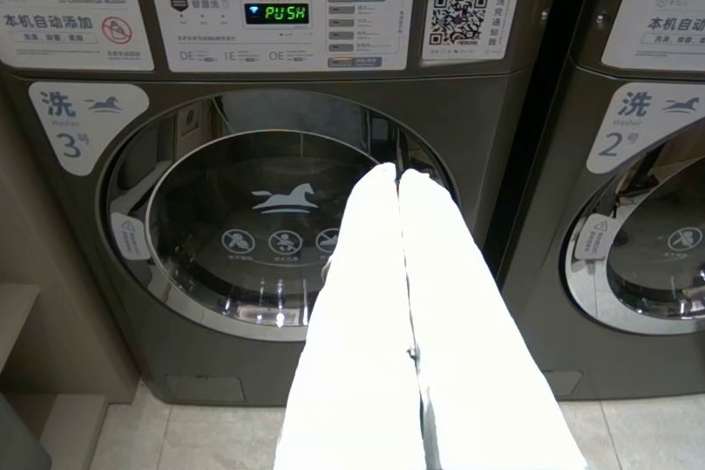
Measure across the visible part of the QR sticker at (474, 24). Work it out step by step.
Actual size ~ 10.0 cm
Edges: (426, 24), (510, 24)
Size in the image = 510 - 426 = 84 px
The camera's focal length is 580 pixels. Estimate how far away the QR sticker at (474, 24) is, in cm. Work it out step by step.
Distance = focal length * actual size / size in the image = 580 * 10.0 / 84 = 69.0 cm
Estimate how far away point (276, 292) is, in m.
1.020
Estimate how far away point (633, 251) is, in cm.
97.9
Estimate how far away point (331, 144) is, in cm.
79.3
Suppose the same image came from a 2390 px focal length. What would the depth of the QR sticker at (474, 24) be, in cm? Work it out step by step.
Distance = focal length * actual size / size in the image = 2390 * 10.0 / 84 = 284.5 cm
